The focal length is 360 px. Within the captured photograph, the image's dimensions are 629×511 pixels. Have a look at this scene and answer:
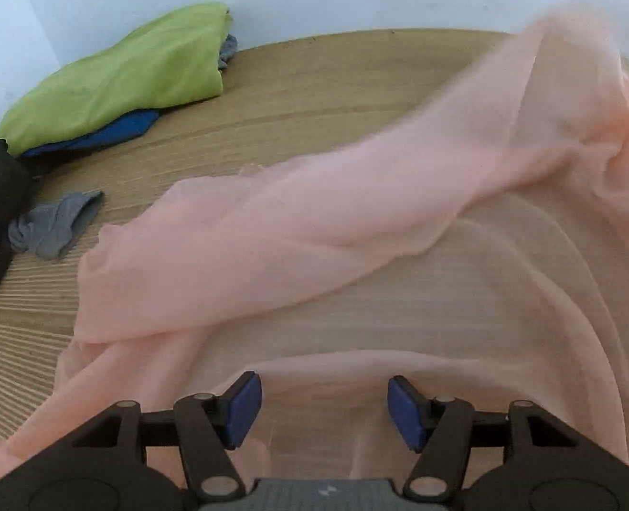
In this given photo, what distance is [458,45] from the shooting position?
442 mm

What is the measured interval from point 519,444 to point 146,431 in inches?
3.79

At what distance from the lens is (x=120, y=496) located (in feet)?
0.156

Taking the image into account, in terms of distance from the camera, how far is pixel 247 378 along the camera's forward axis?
0.408ft

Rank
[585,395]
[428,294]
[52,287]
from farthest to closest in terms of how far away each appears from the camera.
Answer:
[52,287]
[428,294]
[585,395]

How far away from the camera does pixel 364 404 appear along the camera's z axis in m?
0.157

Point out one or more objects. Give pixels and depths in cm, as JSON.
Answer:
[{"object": "thin pink garment", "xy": [327, 225], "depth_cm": 22.0}, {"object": "wooden table", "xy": [327, 77], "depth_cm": 41.6}, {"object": "small grey cloth", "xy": [55, 225], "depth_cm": 34.3}, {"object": "folded green garment", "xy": [122, 77], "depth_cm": 42.6}]

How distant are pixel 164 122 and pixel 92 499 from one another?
0.492 m

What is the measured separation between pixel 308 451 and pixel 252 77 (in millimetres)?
479

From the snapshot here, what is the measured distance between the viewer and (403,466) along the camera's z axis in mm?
133

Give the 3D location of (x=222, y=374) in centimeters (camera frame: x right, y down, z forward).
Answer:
(-4.9, 6.2, 17.9)

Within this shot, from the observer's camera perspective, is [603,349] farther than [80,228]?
No

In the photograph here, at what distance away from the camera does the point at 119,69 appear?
1.393ft

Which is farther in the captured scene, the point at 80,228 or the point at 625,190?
the point at 80,228

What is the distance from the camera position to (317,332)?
18.7 cm

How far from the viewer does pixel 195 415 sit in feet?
0.280

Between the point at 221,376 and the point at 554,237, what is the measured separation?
0.215 meters

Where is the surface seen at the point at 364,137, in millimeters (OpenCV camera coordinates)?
(43, -106, 308)
